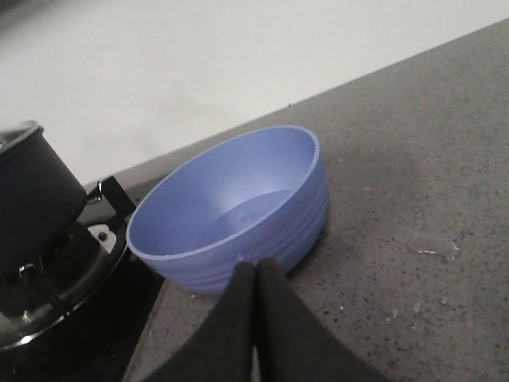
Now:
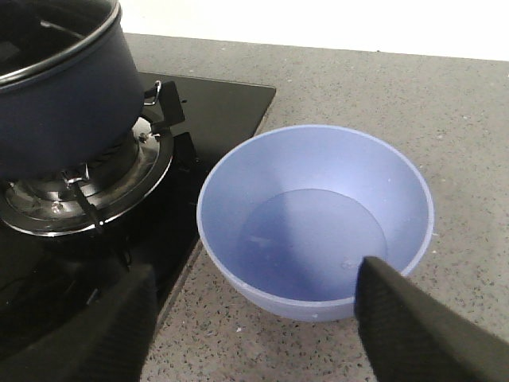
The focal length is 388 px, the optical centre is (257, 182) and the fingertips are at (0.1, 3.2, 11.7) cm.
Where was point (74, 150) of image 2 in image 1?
[23, 246]
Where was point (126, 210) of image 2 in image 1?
[91, 294]
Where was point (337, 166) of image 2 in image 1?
[257, 169]
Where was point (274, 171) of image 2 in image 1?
[207, 197]
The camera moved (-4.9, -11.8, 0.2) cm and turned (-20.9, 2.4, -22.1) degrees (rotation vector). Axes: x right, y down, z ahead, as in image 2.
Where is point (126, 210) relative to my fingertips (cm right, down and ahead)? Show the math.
Match in image 1: (91, 294)
Lens distortion: small
With the camera's turn undone = (91, 294) rotated by (20.9, -2.4, 22.1) degrees = (70, 79)
Disparity in y = 79 - 210 = -131 px
Pixels from centre = 79 - 182 = -103 px
Depth = (focal length × move down - pixels from centre × move ahead) / disparity = (388 × (-11.8) - (-103) × 0.2) / (-131) = (-4578.4 - (-20.6)) / (-131) = -4557.8 / (-131) = 34.8 cm
Right of the camera = (x - centre x) × depth / focal length = (126 - 257) × 34.8 / 388 = -11.7 cm
Down from the camera = (y - centre y) × depth / focal length = (210 - 182) × 34.8 / 388 = 2.5 cm
Offset = (right, down, depth) - fingertips = (-11.7, 2.5, 34.8) - (0.1, 3.2, 11.7) = (-11.8, -0.7, 23.1) cm
Between the fingers? no
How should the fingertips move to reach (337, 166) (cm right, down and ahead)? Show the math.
Match in image 1: (257, 169)
Lens distortion: small
With the camera's turn undone = (257, 169) rotated by (20.9, -2.4, 22.1) degrees = (274, 20)
Disparity in y = 20 - 166 = -146 px
Pixels from centre = 20 - 182 = -162 px
Depth = (focal length × move down - pixels from centre × move ahead) / disparity = (388 × (-11.8) - (-162) × 0.2) / (-146) = (-4578.4 - (-32.4)) / (-146) = -4546 / (-146) = 31.1 cm
Right of the camera = (x - centre x) × depth / focal length = (337 - 257) × 31.1 / 388 = 6.4 cm
Down from the camera = (y - centre y) × depth / focal length = (166 - 182) × 31.1 / 388 = -1.3 cm
Offset = (right, down, depth) - fingertips = (6.4, -1.3, 31.1) - (0.1, 3.2, 11.7) = (6.3, -4.5, 19.4) cm
Between the fingers? no
